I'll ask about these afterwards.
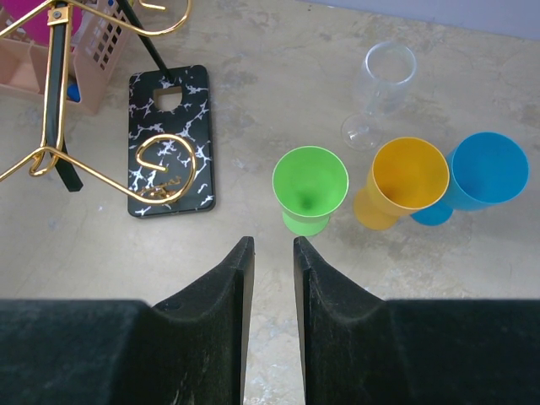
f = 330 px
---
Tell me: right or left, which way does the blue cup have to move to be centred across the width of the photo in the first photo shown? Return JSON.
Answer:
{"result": "left"}
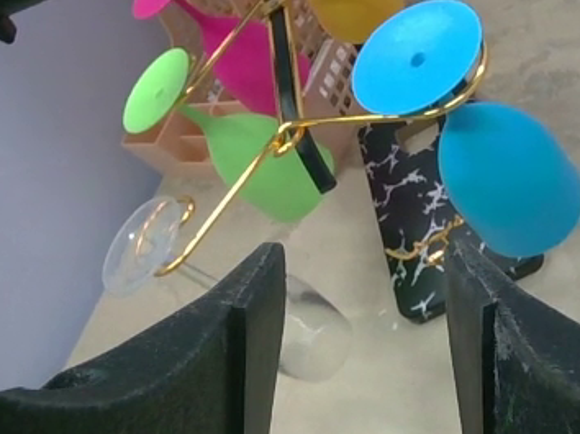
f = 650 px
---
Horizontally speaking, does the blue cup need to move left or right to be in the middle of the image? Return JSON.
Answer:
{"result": "left"}
